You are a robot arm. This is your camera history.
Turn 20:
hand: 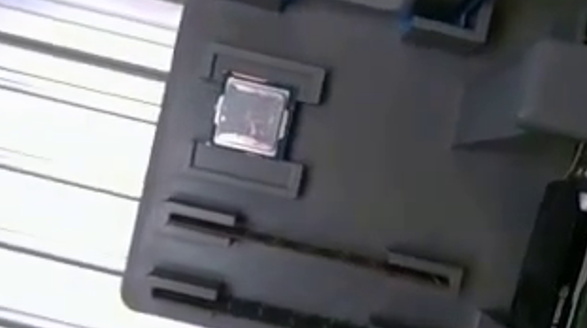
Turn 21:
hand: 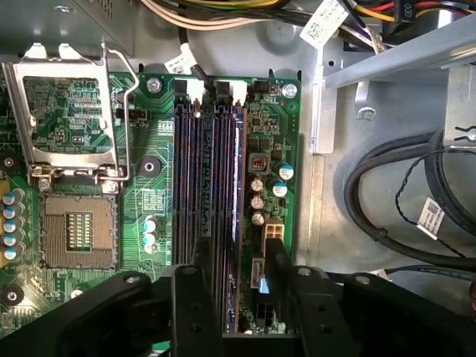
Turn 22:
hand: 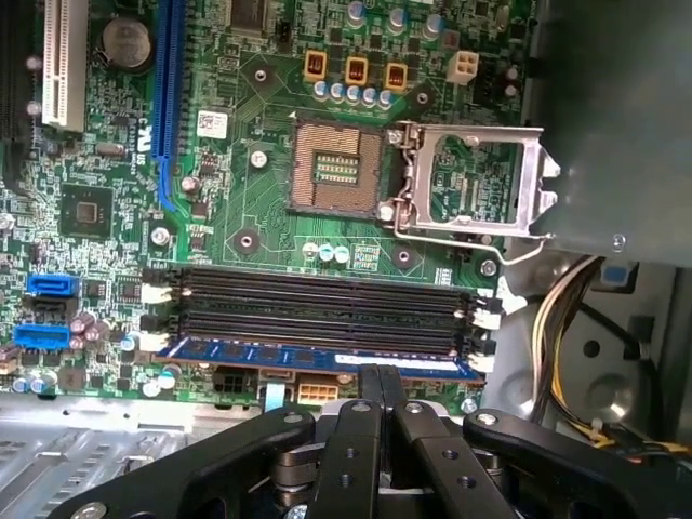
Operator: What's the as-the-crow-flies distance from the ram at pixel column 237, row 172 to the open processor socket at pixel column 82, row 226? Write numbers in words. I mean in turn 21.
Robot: Nine centimetres
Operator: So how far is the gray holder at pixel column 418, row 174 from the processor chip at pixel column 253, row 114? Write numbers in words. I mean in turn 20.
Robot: Nine centimetres
